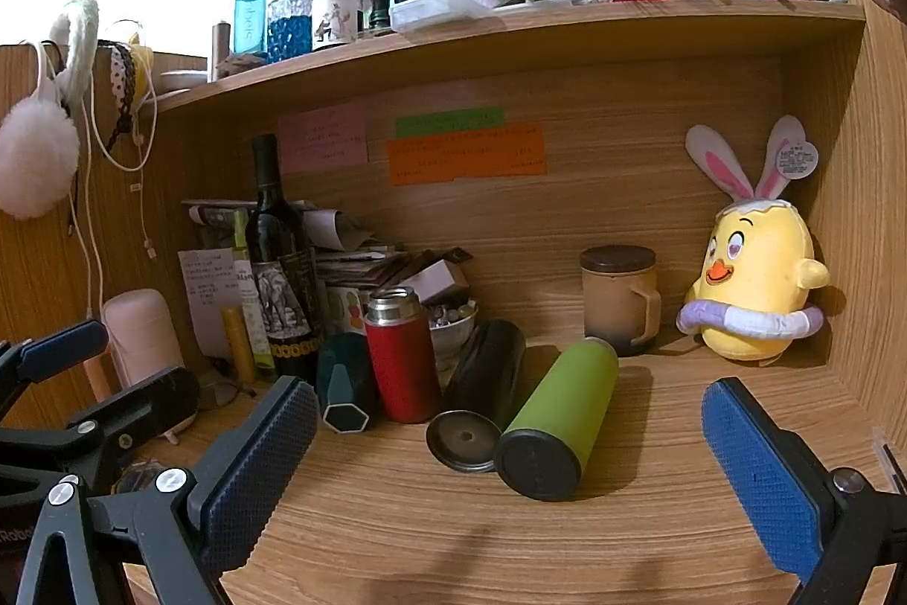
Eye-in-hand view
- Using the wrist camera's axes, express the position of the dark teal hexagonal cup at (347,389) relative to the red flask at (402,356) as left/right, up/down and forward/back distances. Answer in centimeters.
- Left by 5.6 cm, down by 3.5 cm and back by 0.3 cm
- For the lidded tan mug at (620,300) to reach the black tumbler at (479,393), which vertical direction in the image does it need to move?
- Down
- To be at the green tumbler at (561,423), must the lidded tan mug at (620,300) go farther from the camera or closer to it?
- Closer
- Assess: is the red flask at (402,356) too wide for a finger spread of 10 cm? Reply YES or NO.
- NO
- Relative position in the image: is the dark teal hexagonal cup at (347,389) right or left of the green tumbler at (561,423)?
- Left
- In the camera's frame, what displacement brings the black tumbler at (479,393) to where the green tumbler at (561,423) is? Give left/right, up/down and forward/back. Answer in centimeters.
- Right by 6.2 cm, down by 0.4 cm and back by 6.2 cm
